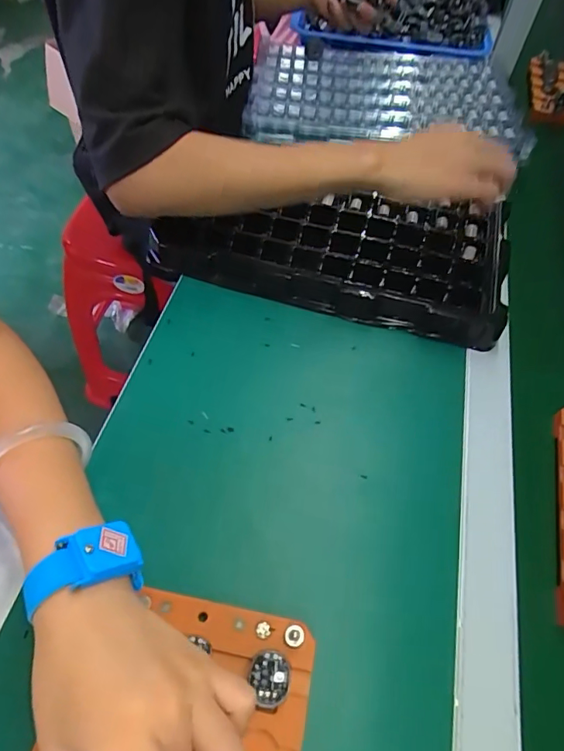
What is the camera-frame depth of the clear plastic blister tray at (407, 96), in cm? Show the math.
Edge pixels: (246, 107), (533, 133)
Actual span parallel to the image plane ≈ 40.6 cm
Apparent span = √((533 - 246)² + (133 - 107)²) = 288 px
Focal length ≈ 480 px
Distance = focal length · actual span / apparent span = 480 · 40.6 / 288 = 67.7 cm
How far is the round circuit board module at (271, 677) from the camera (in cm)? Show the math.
Edge pixels: (268, 650), (268, 711)
Actual span parallel to the image plane ≈ 3.8 cm
Apparent span = 711 - 650 = 61 px
Distance = focal length · actual span / apparent span = 480 · 3.8 / 61 = 29.9 cm
